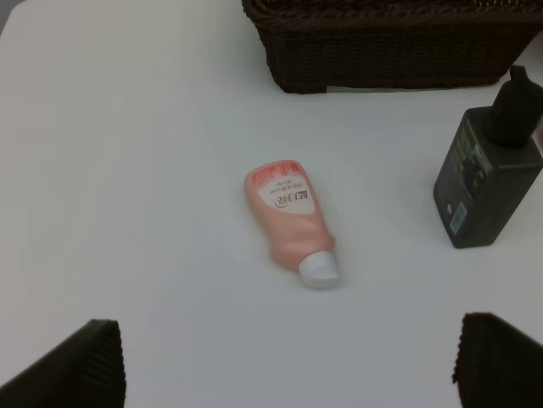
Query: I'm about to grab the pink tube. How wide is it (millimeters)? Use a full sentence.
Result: The span of the pink tube from edge to edge is 48 mm.
